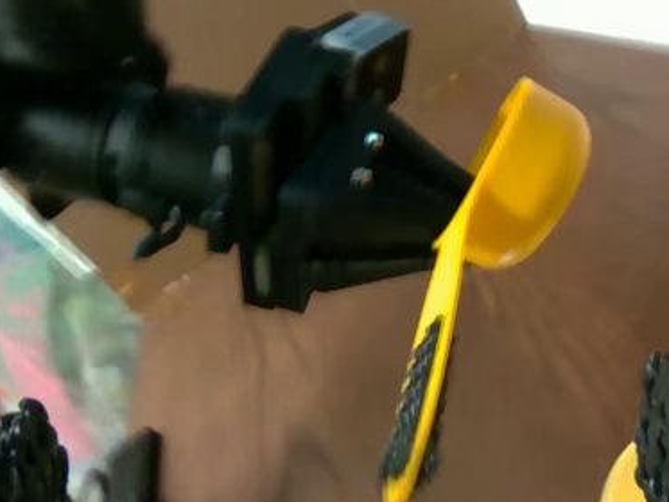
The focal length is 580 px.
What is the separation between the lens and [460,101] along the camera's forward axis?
2.859ft

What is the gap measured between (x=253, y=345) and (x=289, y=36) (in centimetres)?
54.5

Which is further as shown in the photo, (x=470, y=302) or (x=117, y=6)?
(x=470, y=302)

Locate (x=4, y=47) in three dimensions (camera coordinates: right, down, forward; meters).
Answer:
(-0.116, -0.072, 0.200)

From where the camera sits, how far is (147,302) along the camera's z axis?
1.017 m

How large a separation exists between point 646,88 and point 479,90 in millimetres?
275

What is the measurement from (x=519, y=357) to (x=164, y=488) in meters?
0.391

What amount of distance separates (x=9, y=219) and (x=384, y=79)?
849mm

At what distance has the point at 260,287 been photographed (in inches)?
9.02

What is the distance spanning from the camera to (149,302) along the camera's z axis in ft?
3.326

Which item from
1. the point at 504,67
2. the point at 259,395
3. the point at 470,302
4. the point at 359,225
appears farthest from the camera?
the point at 504,67

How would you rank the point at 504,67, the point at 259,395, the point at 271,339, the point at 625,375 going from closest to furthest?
the point at 625,375
the point at 259,395
the point at 271,339
the point at 504,67

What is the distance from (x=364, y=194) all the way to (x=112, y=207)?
102 mm

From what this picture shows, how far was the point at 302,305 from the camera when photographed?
9.09 inches

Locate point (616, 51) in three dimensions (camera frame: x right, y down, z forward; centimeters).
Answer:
(35.3, -25.0, 71.9)

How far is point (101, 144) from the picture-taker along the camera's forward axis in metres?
0.211

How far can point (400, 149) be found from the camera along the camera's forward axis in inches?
8.44

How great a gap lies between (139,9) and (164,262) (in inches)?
32.30

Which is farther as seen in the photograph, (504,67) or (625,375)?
(504,67)

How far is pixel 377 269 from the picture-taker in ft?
0.706

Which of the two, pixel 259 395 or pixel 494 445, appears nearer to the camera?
pixel 494 445

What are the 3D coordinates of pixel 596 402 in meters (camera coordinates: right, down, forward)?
(0.179, 0.103, 0.402)

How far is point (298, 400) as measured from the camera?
0.589 meters
